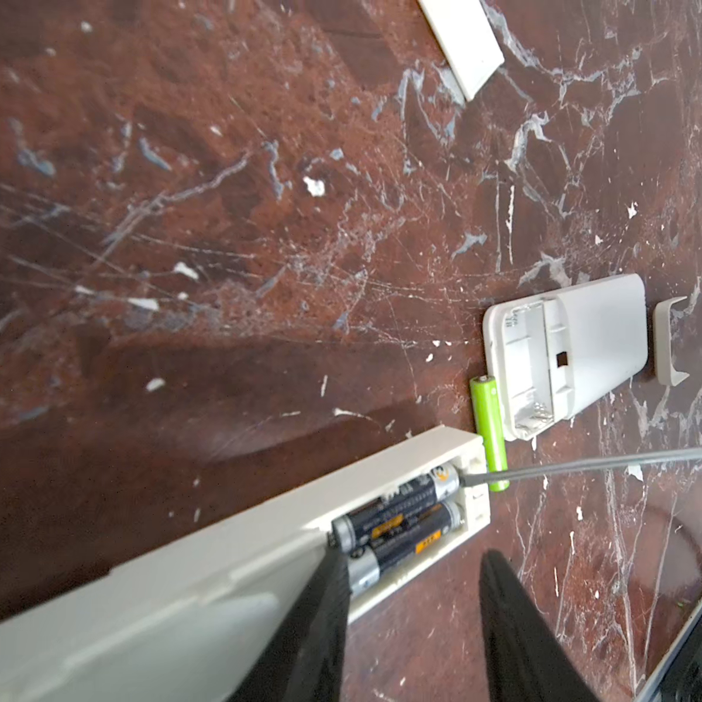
If the robot picked up the long white remote located at (x=191, y=571), it would carry it to the smaller white remote located at (x=580, y=347) by moving it to the right in the frame.
the long white remote located at (x=191, y=571) is the destination; in depth from the camera, the smaller white remote located at (x=580, y=347) goes closer
In image terms, the vertical direction the smaller white remote located at (x=580, y=347) must move to reach the long white remote located at (x=191, y=571) is down.
